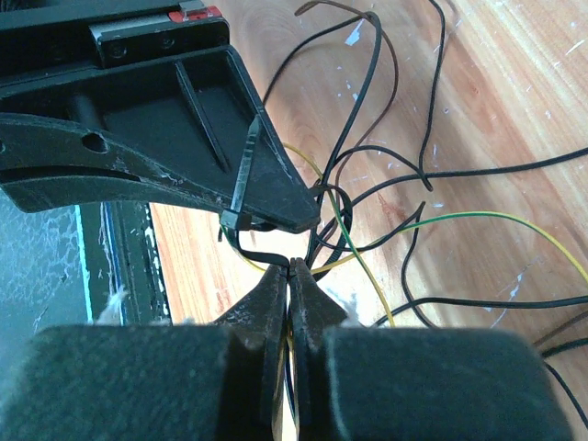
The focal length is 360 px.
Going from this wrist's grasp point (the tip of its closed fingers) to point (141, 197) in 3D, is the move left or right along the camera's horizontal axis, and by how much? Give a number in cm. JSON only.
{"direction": "left", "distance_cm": 5.5}

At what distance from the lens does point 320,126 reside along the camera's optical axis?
0.760 ft

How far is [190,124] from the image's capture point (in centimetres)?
13.9

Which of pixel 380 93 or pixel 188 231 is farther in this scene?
pixel 188 231

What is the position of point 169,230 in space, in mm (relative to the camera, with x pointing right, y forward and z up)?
(-106, 309, -10)

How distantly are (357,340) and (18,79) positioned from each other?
0.471 ft

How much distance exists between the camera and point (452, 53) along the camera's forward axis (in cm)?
18.8

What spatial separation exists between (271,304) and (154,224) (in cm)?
25.7

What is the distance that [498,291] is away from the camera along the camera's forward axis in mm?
165

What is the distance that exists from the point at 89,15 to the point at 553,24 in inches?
7.75

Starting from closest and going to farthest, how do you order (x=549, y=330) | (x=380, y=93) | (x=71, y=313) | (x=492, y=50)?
(x=549, y=330) < (x=492, y=50) < (x=380, y=93) < (x=71, y=313)

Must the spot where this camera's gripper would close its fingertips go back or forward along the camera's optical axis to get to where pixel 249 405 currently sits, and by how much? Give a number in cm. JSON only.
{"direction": "back", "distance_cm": 9.3}

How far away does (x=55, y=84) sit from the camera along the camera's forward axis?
119mm

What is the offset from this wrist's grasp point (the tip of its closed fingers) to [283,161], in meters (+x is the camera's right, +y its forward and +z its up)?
(0.003, -0.014, 0.041)

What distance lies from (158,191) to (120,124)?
0.093 feet

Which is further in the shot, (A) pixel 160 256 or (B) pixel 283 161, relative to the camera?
(A) pixel 160 256

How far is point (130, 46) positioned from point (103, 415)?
133 millimetres

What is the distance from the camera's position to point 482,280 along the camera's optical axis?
0.169m

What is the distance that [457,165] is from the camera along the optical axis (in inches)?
7.13

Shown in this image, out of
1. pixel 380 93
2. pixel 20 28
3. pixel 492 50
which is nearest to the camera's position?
pixel 20 28

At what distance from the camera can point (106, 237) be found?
36.9cm

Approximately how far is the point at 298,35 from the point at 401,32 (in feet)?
0.253

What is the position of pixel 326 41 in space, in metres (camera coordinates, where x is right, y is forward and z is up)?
(0.023, 0.235, 0.117)

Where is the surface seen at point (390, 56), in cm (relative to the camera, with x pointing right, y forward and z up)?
(5.8, 20.8, 9.5)

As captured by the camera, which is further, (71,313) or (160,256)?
(71,313)

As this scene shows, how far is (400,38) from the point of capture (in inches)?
8.11

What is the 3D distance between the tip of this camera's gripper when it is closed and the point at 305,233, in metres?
0.082
